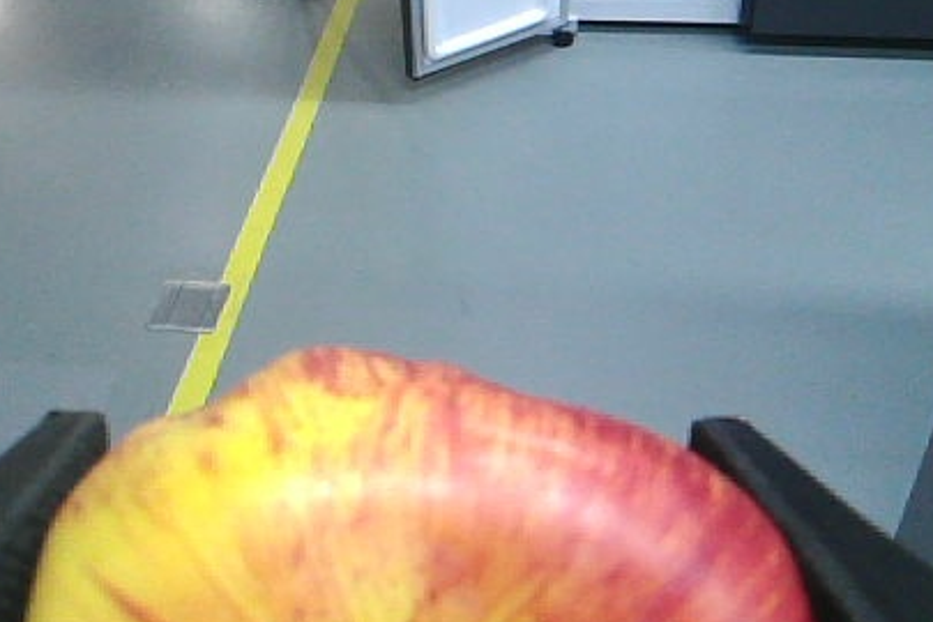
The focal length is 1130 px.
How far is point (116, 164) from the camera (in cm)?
220.5
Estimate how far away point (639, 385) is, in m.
1.68
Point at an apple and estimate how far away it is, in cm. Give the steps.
Location: (372, 577)
Edges: (38, 575), (798, 575)
Apparent size = 798 - 38 = 760 px
Physical size ≈ 5.8 cm
Depth = focal length × physical size / apparent size = 1130 × 5.8 / 760 = 8.6 cm
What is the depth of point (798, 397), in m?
1.64
